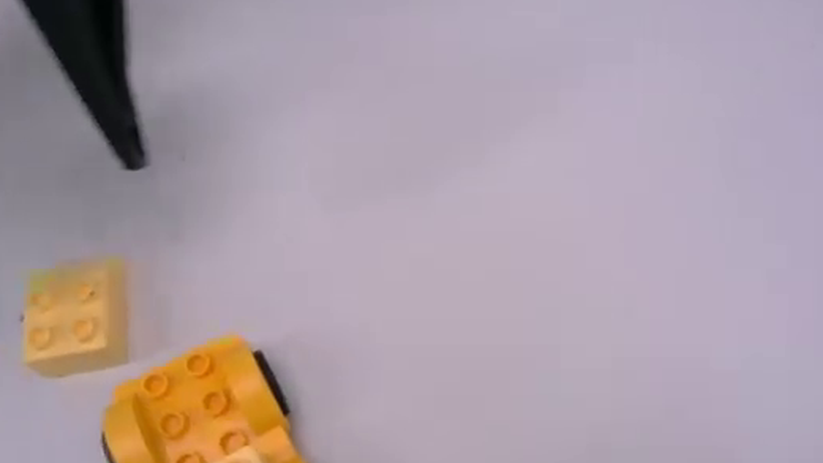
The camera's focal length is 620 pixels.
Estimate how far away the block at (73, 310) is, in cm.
24.9
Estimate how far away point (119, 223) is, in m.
0.275
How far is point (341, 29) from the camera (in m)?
0.326
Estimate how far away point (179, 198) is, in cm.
28.1
